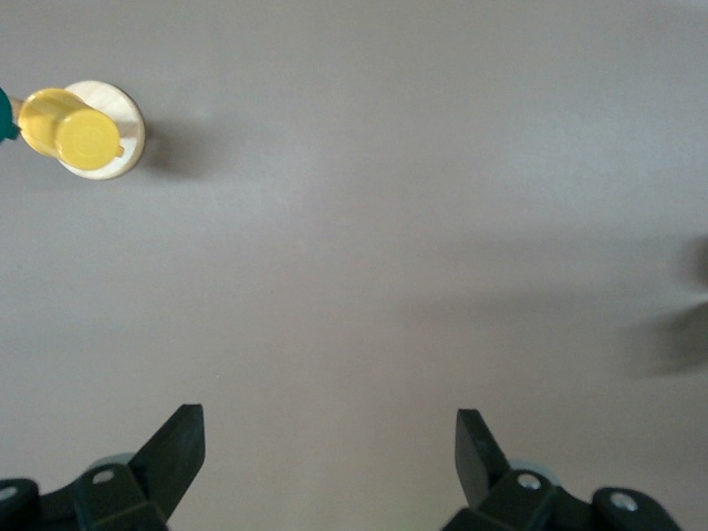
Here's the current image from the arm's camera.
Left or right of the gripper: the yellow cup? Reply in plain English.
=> The yellow cup? left.
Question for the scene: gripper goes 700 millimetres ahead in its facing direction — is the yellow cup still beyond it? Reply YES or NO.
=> NO.
